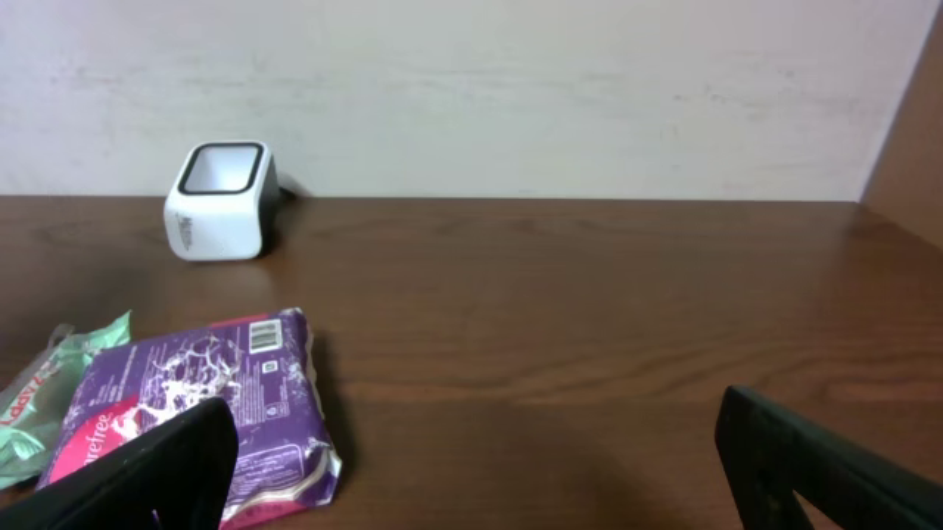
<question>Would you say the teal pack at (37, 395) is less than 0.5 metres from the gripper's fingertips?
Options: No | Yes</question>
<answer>Yes</answer>
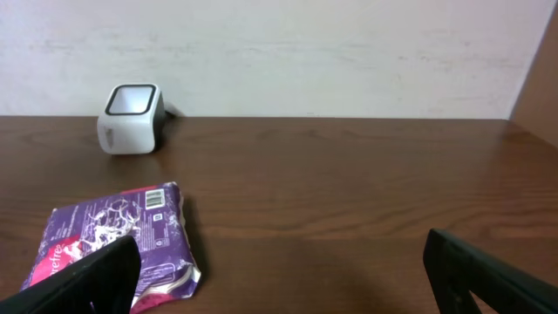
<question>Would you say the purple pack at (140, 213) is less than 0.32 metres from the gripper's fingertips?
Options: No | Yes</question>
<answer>Yes</answer>
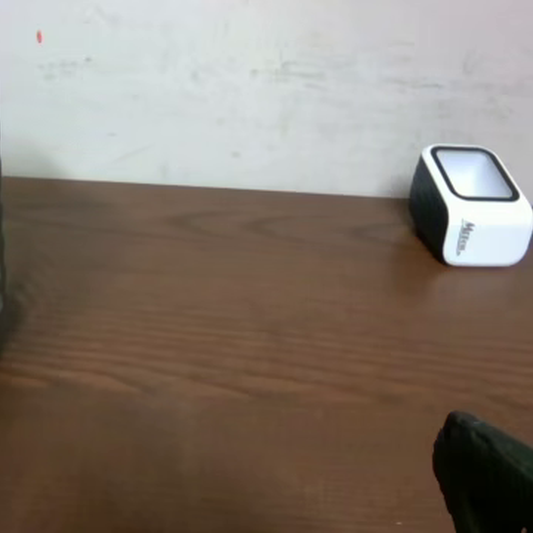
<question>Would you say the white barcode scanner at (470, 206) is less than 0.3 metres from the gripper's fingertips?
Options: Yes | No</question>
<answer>No</answer>
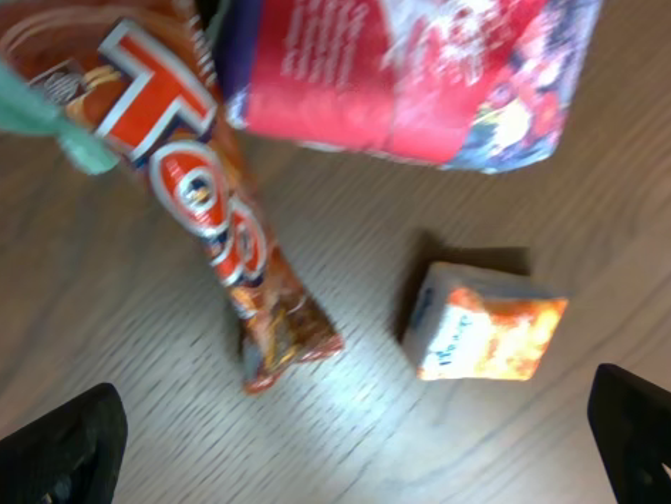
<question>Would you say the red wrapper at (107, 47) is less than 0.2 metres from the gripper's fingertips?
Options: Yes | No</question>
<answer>Yes</answer>
